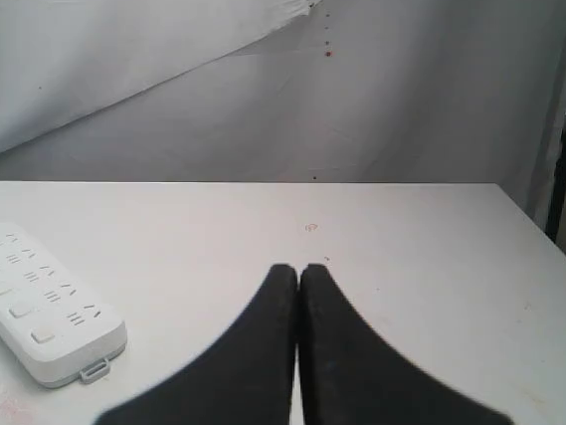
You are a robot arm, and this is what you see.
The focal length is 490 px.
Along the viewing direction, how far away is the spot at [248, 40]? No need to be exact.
That's 30 inches.
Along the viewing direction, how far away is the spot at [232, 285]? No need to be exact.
That's 19 inches.
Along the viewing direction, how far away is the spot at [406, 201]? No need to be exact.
That's 25 inches.
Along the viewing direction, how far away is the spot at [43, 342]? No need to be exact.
That's 15 inches.
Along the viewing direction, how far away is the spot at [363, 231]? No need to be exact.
That's 22 inches.
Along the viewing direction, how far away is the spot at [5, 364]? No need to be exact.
That's 15 inches.
